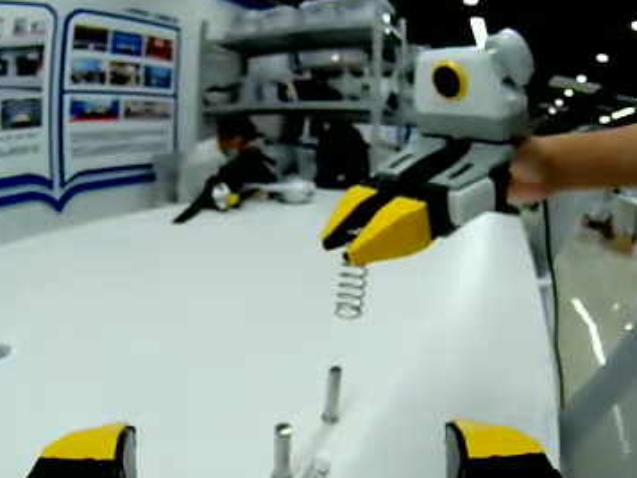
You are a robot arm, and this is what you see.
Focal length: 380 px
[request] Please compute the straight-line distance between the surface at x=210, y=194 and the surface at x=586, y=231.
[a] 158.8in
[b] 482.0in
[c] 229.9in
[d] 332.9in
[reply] [c]
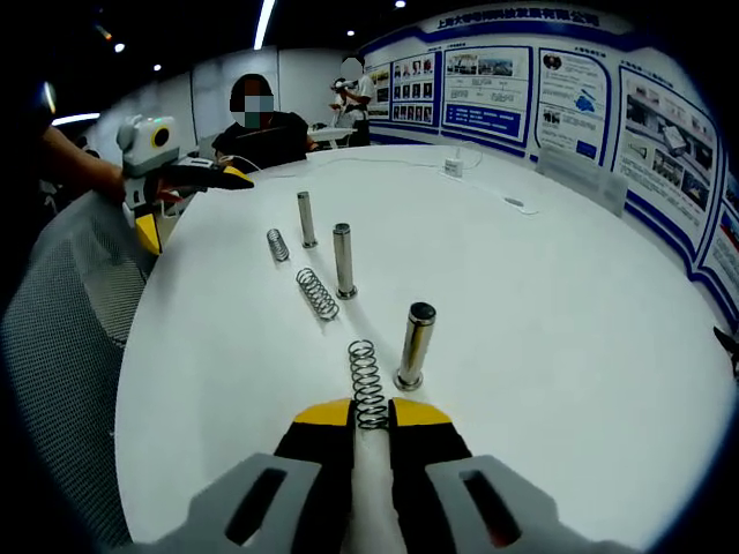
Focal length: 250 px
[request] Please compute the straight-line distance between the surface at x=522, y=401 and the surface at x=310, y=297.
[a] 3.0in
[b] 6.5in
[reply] [b]
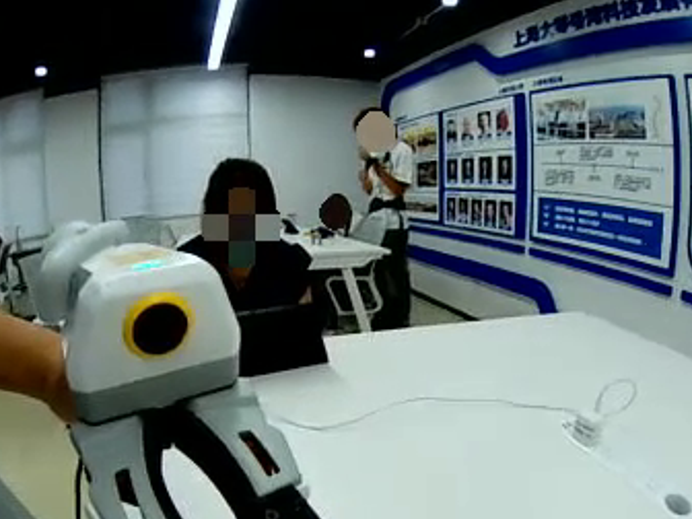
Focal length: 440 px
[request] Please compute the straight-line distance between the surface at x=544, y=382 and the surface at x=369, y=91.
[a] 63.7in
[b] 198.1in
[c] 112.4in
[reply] [b]
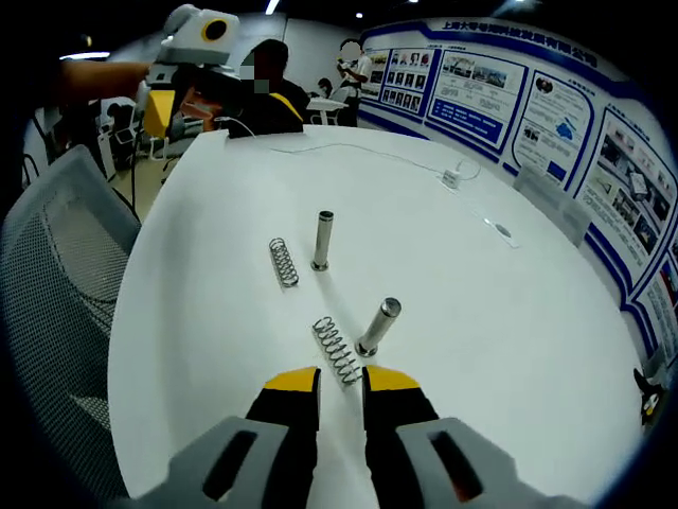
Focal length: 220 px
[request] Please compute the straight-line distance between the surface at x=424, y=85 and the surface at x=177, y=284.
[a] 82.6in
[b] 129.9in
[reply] [b]
